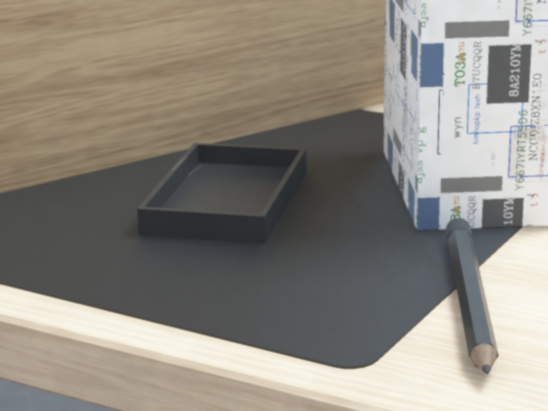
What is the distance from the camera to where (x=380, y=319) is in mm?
506

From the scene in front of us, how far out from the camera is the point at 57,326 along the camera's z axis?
50.9cm

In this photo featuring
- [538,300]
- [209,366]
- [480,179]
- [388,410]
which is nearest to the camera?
[388,410]

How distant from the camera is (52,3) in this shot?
2.072 feet

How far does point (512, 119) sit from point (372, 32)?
0.195m

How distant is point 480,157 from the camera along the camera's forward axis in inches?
22.73

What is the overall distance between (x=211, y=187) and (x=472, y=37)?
0.148 metres

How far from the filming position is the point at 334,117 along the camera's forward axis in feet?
2.450

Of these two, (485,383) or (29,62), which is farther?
(29,62)

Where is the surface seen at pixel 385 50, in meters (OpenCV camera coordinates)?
(0.055, -0.076, 0.666)

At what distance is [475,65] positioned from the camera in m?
0.563

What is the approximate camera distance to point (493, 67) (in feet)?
1.849

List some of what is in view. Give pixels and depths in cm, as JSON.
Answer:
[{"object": "pencil", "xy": [471, 295], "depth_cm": 50.1}]

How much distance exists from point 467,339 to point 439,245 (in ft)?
0.334

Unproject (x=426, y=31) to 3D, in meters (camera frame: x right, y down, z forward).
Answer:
(0.063, -0.071, 0.557)

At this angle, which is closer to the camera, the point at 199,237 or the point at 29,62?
the point at 199,237

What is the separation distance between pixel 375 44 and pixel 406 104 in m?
0.158

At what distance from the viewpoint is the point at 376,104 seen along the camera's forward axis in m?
0.773
